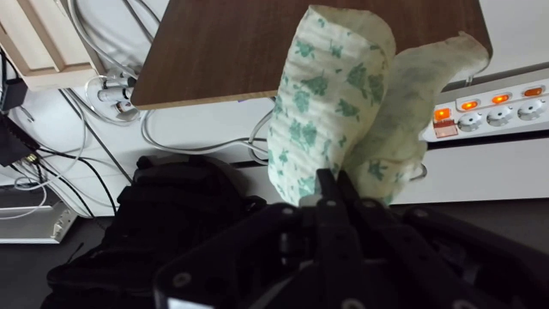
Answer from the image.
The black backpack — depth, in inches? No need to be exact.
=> 29
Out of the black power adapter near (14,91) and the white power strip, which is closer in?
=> white power strip
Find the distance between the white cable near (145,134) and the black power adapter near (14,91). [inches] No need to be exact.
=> 12
